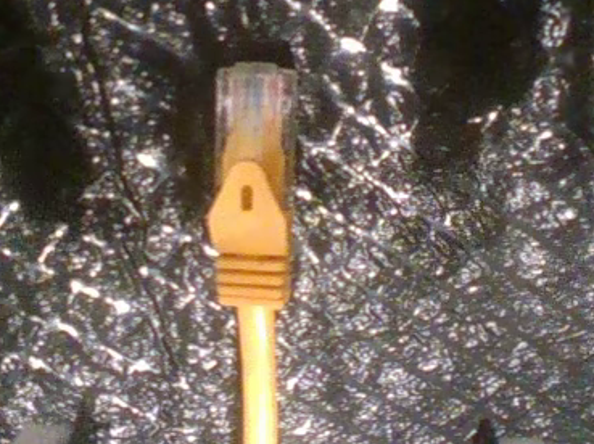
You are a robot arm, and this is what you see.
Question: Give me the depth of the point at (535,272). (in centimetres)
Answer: About 17.8 cm.

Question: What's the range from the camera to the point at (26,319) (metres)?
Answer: About 0.172 m.

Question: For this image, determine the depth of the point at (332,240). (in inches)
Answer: About 6.7 in.

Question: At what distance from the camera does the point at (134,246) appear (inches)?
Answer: About 6.5 in.

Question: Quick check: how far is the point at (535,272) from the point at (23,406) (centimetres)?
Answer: About 9.7 cm.

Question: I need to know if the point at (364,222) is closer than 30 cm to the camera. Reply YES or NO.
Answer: YES.

